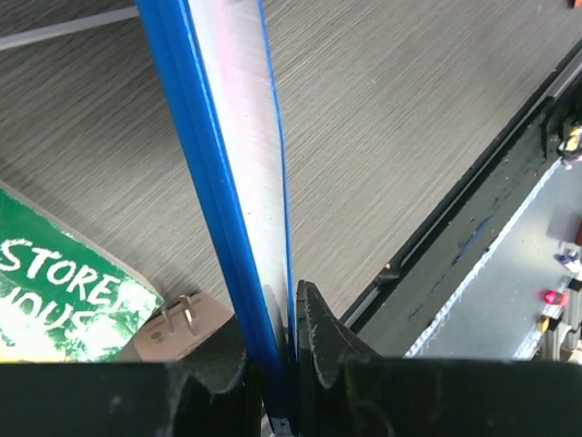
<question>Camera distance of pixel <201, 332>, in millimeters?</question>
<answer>252 mm.</answer>
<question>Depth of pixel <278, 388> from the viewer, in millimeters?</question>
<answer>92 mm.</answer>
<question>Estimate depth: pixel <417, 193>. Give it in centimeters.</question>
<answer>43.6 cm.</answer>
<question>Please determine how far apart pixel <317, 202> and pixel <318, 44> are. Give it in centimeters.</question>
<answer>11.7 cm.</answer>
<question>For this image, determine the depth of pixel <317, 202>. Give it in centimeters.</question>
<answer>34.6 cm.</answer>
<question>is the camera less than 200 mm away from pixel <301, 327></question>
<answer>Yes.</answer>
